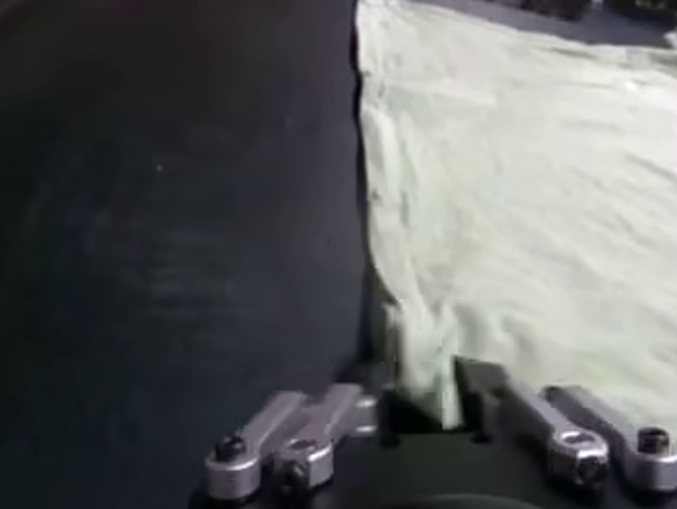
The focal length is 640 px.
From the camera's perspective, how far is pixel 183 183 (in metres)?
0.31

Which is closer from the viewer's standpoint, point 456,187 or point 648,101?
point 456,187

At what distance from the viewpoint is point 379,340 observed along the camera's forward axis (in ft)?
0.85

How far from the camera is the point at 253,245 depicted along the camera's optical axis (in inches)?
11.14

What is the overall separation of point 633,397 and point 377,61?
0.952 ft

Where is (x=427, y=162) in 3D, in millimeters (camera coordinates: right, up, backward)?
(52, 53, -361)

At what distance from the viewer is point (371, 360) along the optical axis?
0.26m

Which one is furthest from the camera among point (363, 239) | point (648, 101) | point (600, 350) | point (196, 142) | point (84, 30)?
point (648, 101)

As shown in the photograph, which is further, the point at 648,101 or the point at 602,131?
the point at 648,101

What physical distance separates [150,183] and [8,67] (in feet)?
0.42

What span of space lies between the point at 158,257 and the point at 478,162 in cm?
19.7

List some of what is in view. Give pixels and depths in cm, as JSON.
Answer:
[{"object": "fabric", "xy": [416, 373], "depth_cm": 25.4}]

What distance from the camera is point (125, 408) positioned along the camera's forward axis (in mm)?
213

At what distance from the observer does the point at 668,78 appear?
21.52 inches

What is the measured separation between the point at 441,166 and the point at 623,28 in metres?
3.44

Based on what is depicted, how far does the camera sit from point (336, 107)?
392 millimetres

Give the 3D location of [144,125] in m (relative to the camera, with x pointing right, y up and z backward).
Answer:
(-0.100, 0.067, -0.338)

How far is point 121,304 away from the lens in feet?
0.80
